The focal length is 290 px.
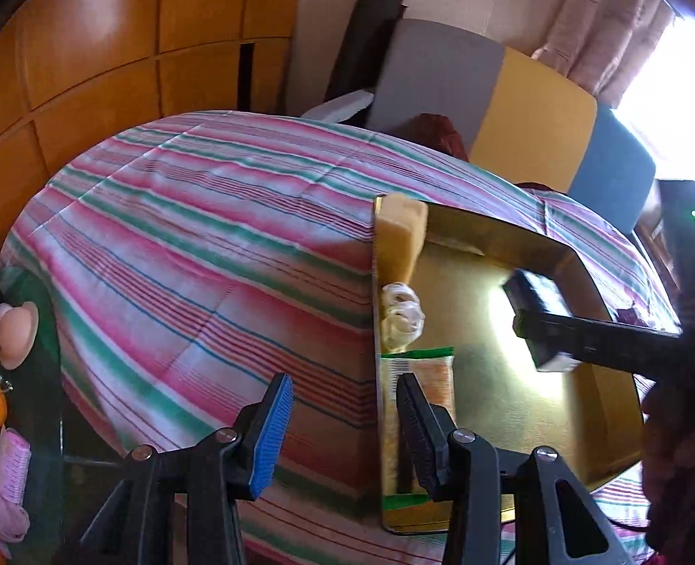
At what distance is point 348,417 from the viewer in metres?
0.182

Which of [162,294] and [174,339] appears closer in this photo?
[174,339]

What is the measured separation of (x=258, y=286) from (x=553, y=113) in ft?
3.434

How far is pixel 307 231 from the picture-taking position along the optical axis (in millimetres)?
301

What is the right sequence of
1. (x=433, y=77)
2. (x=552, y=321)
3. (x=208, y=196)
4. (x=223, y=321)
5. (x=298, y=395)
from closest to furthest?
(x=552, y=321) → (x=298, y=395) → (x=223, y=321) → (x=208, y=196) → (x=433, y=77)

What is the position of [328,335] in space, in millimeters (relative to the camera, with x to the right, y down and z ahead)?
(-15, 41, 223)

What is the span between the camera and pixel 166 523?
45 mm

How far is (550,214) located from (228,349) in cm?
56.4

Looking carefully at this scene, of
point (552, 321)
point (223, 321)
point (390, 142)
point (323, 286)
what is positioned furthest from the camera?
point (390, 142)

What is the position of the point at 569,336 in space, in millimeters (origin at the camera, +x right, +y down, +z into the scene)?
(133, 29, 134)

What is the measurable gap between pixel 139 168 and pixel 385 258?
16.37 inches

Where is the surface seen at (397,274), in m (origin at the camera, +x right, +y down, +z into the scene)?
(0.042, -0.007, 0.243)

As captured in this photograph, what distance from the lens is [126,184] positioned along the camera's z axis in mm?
322

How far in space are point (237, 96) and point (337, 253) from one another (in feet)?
3.342

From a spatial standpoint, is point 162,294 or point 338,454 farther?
point 162,294

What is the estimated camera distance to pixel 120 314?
0.196 meters

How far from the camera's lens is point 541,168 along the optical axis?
0.786m

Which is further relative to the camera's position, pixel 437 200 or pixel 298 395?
pixel 437 200

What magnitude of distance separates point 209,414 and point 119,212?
0.969 ft

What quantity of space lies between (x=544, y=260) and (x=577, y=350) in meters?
0.230

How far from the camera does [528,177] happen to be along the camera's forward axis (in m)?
0.822

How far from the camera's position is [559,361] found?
14.5 cm

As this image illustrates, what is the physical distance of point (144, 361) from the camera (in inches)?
6.91
